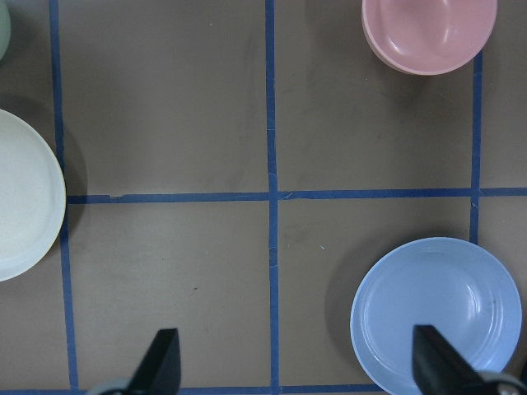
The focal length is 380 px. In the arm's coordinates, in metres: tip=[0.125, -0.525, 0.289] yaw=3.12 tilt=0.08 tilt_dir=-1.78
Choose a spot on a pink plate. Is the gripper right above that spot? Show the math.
Pink plate: pixel (425, 37)
Going straight down, the gripper lands at: (274, 241)
Offset right in the image: about 0.175 m
Offset up in the image: about 0.230 m
Image right, in the arm's axes = (cos(yaw), sin(yaw)) = (cos(3.12), sin(3.12)) = (-1.000, 0.022)
Image up, in the arm's axes = (-sin(yaw), cos(yaw)) = (-0.022, -1.000)
Move = offset right * image right + offset up * image up = 0.175 * (-1.000, 0.022) + 0.230 * (-0.022, -1.000) = (-0.180, -0.226) m
Goal = tip + move = (0.125, -0.525) + (-0.180, -0.226) = (-0.055, -0.751) m
Distance to move = sqrt((-0.180)^2 + (-0.226)^2) = 0.289 m
Lined up (within 0.02 m)? 0.289 >= 0.02, so no
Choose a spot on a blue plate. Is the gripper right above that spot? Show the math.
Blue plate: pixel (443, 283)
Going straight down, the gripper lands at: (274, 241)
Offset right in the image: about 0.202 m
Offset up in the image: about -0.055 m
Image right, in the arm's axes = (cos(yaw), sin(yaw)) = (cos(3.12), sin(3.12)) = (-1.000, 0.022)
Image up, in the arm's axes = (-sin(yaw), cos(yaw)) = (-0.022, -1.000)
Move = offset right * image right + offset up * image up = 0.202 * (-1.000, 0.022) + (-0.055) * (-0.022, -1.000) = (-0.201, 0.059) m
Goal = tip + move = (0.125, -0.525) + (-0.201, 0.059) = (-0.076, -0.466) m
Distance to move = sqrt((-0.201)^2 + 0.059^2) = 0.209 m
Lined up (within 0.02 m)? 0.209 >= 0.02, so no
